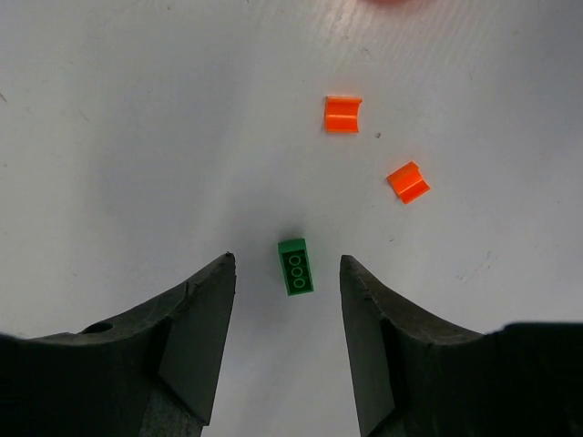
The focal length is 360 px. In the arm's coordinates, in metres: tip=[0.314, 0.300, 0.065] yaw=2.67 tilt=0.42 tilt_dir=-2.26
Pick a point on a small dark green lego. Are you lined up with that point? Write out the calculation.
Small dark green lego: at (294, 259)
Where the gripper would land: (280, 206)
Gap right in the image ~ 0.007 m
Gap up in the image ~ -0.030 m
Image right, in the arm's axes = (cos(yaw), sin(yaw)) = (cos(2.67), sin(2.67)) = (-0.891, 0.454)
Image up, in the arm's axes = (-sin(yaw), cos(yaw)) = (-0.454, -0.891)
Move = gap right * image right + gap up * image up = 0.007 * (-0.891, 0.454) + (-0.030) * (-0.454, -0.891) = (0.007, 0.030) m
New position = tip + move = (0.314, 0.300) + (0.007, 0.030) = (0.321, 0.330) m
Length of the move = sqrt(0.007**2 + 0.030**2) = 0.031 m
Lined up (within 0.02 m)? 0.031 >= 0.02, so no
